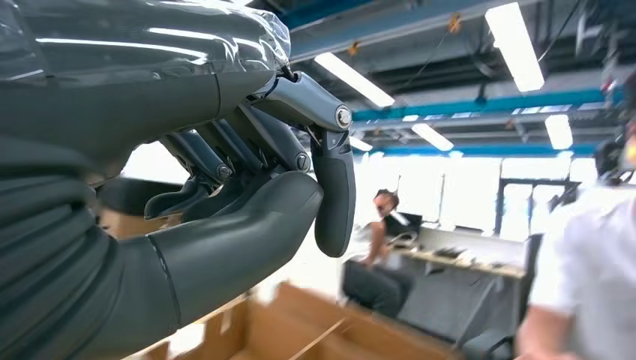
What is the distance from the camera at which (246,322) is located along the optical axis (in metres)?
0.30
